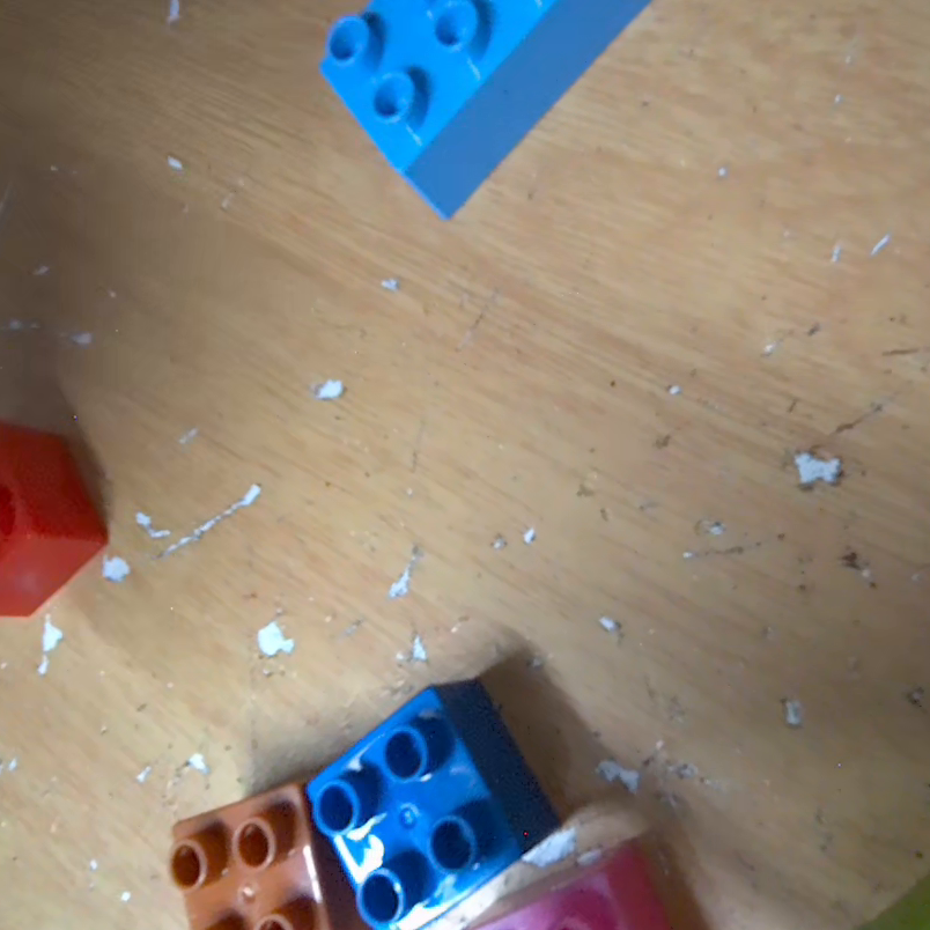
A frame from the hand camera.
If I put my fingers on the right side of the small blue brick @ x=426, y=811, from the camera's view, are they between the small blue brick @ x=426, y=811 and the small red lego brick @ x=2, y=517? no
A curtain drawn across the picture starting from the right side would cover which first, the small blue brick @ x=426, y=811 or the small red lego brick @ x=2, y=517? the small blue brick
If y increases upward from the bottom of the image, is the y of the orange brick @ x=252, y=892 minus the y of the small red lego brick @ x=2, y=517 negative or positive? negative
